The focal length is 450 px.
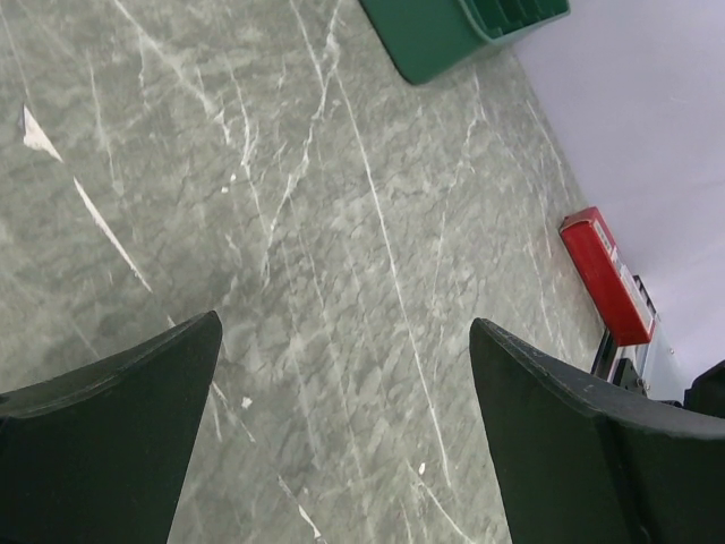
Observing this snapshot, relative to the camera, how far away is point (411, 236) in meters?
0.36

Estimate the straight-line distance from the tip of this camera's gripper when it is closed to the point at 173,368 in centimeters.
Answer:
5.6

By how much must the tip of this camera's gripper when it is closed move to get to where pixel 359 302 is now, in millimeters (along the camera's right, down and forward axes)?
(5, 1, 158)

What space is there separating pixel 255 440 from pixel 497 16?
438 mm

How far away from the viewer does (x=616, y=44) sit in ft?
1.91

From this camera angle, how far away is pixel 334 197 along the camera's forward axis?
1.038 ft

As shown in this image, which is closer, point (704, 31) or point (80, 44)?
point (80, 44)

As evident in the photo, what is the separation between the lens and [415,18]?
36.7 cm

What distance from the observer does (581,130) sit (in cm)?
64.9

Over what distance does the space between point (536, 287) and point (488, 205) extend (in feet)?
0.35

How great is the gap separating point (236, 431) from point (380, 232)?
176mm

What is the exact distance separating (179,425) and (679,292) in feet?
2.62

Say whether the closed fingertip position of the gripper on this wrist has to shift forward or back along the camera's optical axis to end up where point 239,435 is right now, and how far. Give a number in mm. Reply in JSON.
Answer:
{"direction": "forward", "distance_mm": 81}

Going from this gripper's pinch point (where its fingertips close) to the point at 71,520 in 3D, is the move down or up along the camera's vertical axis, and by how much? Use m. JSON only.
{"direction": "down", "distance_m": 0.026}

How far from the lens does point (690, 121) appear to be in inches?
22.77

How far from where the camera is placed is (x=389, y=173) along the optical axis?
0.36 m

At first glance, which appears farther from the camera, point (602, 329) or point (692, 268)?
point (692, 268)

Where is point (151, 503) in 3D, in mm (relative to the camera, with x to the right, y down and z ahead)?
(-49, 54, 103)

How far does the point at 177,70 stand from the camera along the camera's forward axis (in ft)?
0.84

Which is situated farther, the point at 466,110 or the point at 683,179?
the point at 683,179

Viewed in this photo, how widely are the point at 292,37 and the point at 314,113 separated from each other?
6.1 cm

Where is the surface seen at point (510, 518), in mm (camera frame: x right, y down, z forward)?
(38, 62, 111)

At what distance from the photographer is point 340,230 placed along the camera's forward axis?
0.31 m

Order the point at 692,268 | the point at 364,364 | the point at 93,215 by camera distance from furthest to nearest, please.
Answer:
the point at 692,268 → the point at 364,364 → the point at 93,215

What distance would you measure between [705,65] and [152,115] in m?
0.64

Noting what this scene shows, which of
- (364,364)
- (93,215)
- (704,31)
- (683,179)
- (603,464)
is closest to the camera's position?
(603,464)

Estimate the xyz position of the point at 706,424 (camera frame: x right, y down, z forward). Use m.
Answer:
(0.052, 0.022, 0.066)
